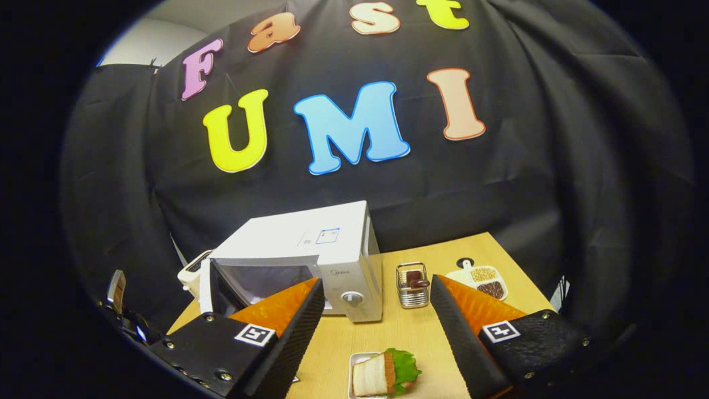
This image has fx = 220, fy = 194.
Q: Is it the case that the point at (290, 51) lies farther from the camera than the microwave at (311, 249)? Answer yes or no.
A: Yes.
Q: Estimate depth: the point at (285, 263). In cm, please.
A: 41.1 cm.
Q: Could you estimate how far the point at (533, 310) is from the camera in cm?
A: 29.1 cm.
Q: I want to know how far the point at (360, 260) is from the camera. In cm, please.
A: 36.9 cm.
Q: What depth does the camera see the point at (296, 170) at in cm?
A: 70.1 cm.
